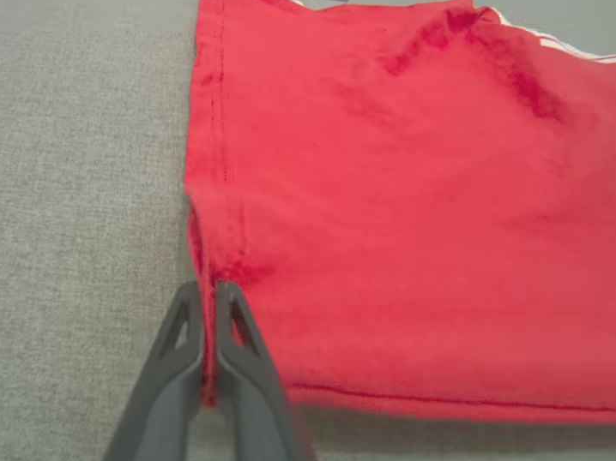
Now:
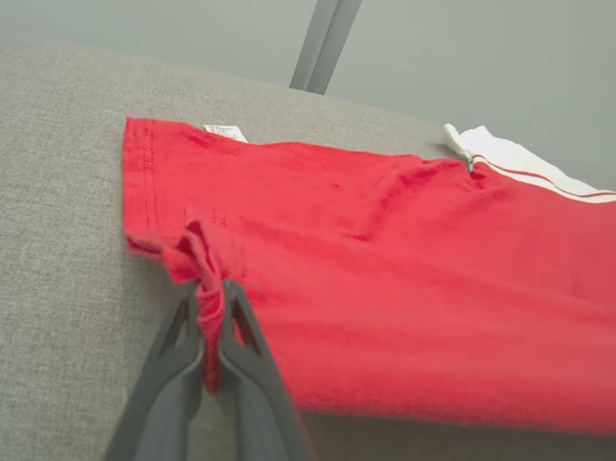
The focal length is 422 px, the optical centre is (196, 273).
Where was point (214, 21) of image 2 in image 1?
out of view
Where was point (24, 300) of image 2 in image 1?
[46, 208]
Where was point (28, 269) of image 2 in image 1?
[48, 179]
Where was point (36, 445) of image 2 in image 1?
[72, 344]
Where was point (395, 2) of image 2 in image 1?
out of view
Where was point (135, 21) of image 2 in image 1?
out of view
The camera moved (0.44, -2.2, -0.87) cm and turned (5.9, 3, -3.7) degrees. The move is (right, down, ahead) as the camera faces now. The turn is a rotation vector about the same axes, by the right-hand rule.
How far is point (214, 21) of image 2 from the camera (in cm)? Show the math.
Same point in image 1: out of view, so can't triangulate
Estimated depth ≈ 64.6 cm
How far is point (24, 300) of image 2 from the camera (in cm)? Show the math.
Same point in image 1: (46, 208)
Lens distortion: small
Without the rotation = (46, 208) rotated by (-5.9, -3, 3.7) degrees = (26, 241)
Disparity in y = 241 - 300 = -59 px
Pixels from centre = 241 - 273 = -32 px
Depth = (focal length × move down - pixels from centre × move ahead) / disparity = (422 × (-2.2) - (-32) × (-0.87)) / (-59) = (-928.4 - 27.84) / (-59) = -956.24 / (-59) = 16.2 cm
